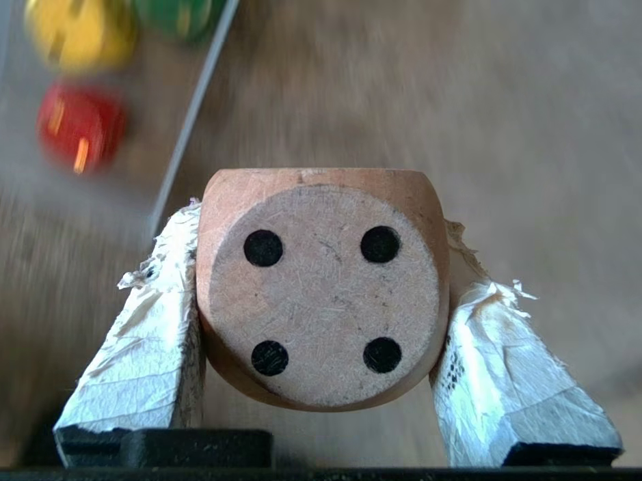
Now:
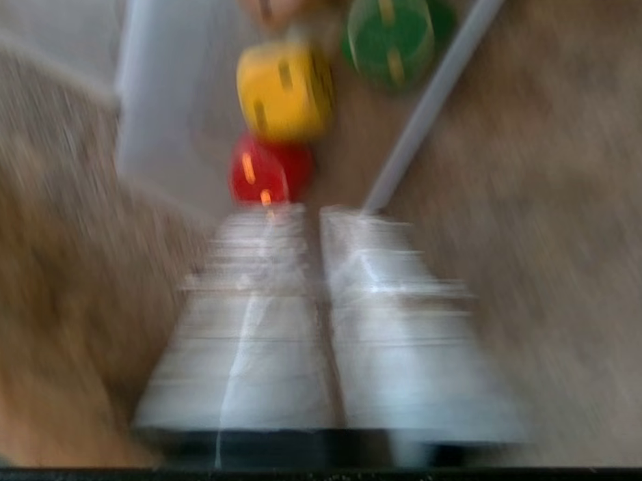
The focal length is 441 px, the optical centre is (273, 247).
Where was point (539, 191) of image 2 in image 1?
[325, 135]
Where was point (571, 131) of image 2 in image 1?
[342, 83]
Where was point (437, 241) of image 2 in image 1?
hidden
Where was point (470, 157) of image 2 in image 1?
[268, 108]
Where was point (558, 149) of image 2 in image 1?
[335, 98]
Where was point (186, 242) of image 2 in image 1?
[6, 213]
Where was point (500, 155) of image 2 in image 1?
[292, 105]
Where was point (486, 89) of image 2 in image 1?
[273, 47]
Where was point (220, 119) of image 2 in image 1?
[26, 78]
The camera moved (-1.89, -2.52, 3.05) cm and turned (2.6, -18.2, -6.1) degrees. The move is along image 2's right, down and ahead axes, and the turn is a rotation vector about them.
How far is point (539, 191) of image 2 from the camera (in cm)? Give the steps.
Match in image 1: (325, 135)
Lens distortion: small
Without the rotation = (325, 135) rotated by (-2.6, 18.2, 6.1) degrees = (488, 161)
Disparity in x = 488 − 539 = -51 px
Pixels from centre = 488 − 273 = 215 px
Depth = (focal length × move right − pixels from centre × move ahead) / disparity = (441 × (-1.89) − 215 × 3.05) / (-51) = (-833.49 − 655.75) / (-51) = -1489.24 / (-51) = 29.2 cm
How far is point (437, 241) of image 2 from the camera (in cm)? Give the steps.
Match in image 1: hidden, so can't triangulate
Depth ≈ 32.1 cm
